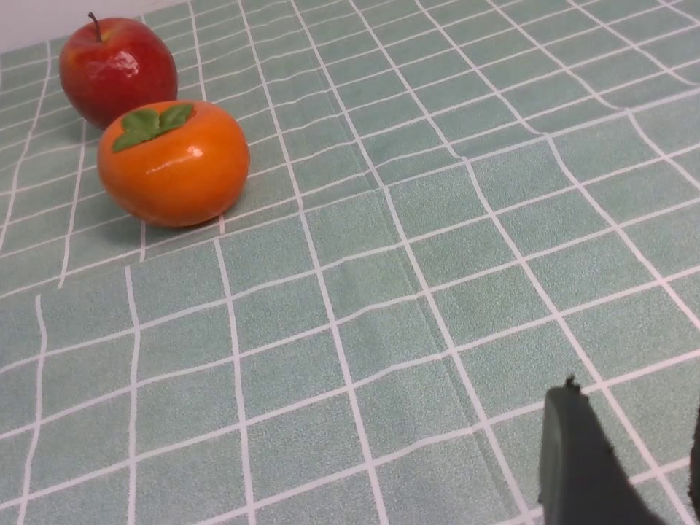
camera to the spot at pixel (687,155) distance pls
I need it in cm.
33.8cm
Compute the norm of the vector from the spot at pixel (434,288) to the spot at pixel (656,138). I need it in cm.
15.5cm
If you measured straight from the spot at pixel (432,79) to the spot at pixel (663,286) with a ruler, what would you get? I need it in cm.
24.6cm
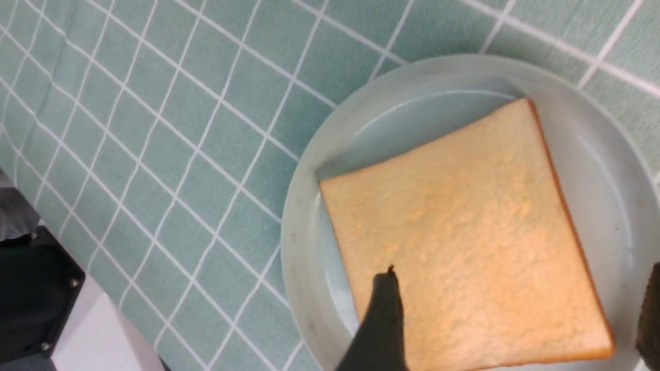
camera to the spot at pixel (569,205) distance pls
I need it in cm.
22.0cm
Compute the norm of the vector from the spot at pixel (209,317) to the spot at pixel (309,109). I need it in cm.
17.3cm
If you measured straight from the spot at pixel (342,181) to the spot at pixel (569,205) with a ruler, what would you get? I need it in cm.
11.4cm
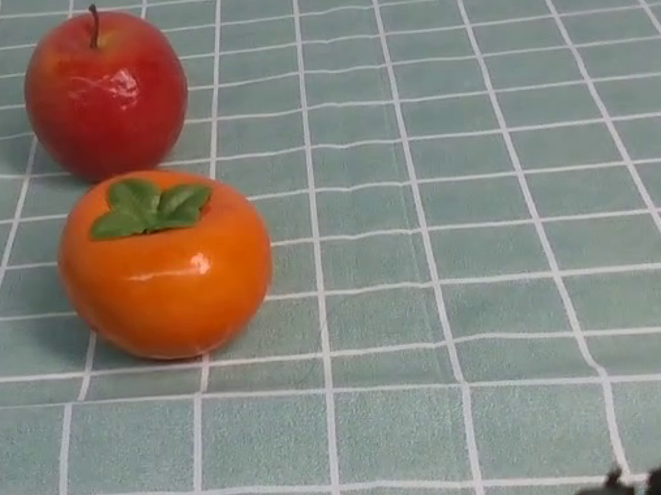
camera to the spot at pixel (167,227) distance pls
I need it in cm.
45.1cm
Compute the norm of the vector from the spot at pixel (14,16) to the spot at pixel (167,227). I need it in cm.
38.5cm
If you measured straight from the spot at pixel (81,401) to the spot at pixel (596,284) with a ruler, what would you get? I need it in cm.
21.3cm
